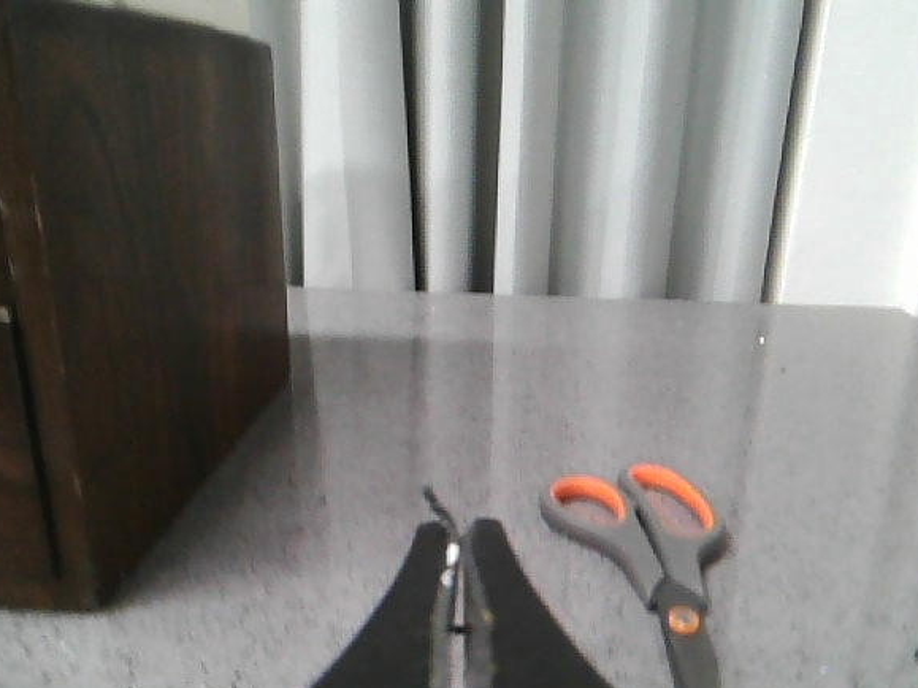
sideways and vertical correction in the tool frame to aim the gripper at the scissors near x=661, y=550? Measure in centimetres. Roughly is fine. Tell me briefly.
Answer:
You'd move 8 cm right and 11 cm down.
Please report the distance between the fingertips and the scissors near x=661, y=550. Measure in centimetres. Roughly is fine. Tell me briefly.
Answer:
The scissors near x=661, y=550 sit 22 cm from the gripper's fingertips.
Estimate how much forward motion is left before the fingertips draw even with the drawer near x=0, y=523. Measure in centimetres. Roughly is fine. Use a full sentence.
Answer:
Moving straight along its axis, the tool tip reaches the level of the drawer near x=0, y=523 after 14 cm.
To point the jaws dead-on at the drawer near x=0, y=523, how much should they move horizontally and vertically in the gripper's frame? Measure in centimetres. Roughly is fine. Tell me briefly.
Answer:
Shift 16 cm left and 8 cm down.
